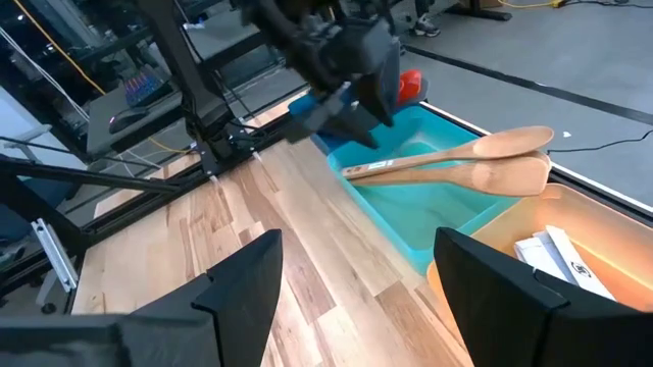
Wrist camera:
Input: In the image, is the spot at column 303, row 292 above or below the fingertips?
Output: below
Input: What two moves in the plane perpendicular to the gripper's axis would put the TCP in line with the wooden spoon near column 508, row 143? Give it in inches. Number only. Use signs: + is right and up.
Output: [7.8, -1.4]
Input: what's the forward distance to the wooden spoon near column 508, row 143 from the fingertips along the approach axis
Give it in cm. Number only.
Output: 29.0
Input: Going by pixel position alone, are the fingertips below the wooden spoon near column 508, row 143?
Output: yes
